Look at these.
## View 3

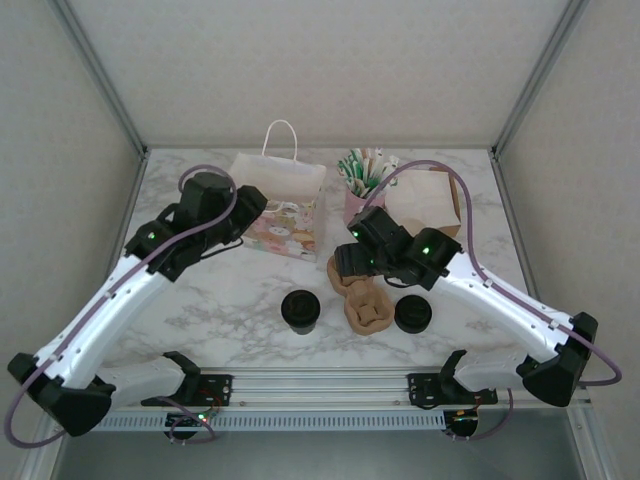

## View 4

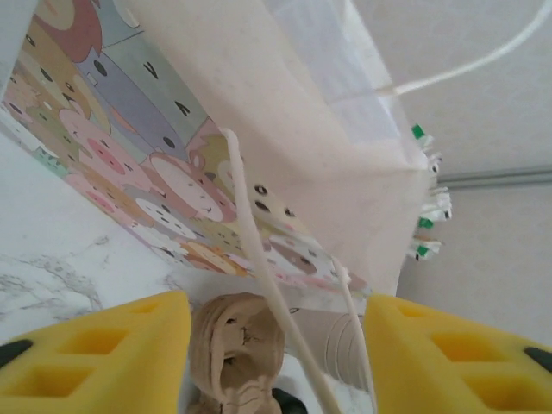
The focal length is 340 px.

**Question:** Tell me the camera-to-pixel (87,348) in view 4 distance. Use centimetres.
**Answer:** Approximately 6.9 centimeters.

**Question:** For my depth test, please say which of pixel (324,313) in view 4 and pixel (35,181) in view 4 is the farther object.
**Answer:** Pixel (324,313) in view 4 sits farther back.

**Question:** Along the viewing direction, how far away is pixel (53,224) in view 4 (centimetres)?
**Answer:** 30.7 centimeters.

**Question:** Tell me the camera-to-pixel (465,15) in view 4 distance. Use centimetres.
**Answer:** 47.2 centimeters or so.

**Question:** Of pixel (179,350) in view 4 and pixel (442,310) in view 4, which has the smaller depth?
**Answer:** That's pixel (179,350) in view 4.

